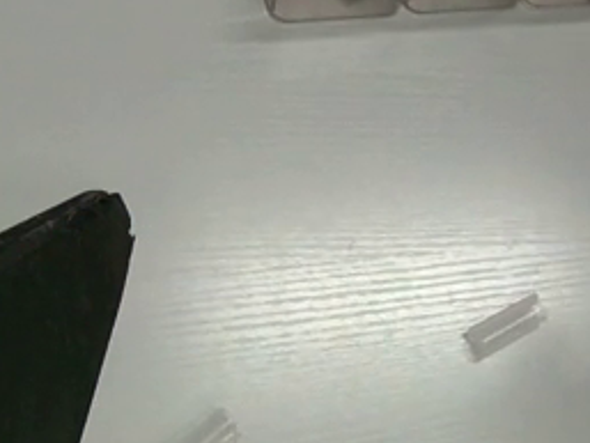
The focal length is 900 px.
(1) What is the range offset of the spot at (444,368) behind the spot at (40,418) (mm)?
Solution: approx. 295 mm
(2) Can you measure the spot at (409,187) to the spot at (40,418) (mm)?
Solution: approx. 343 mm
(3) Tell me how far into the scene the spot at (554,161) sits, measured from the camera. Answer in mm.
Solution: approx. 479 mm
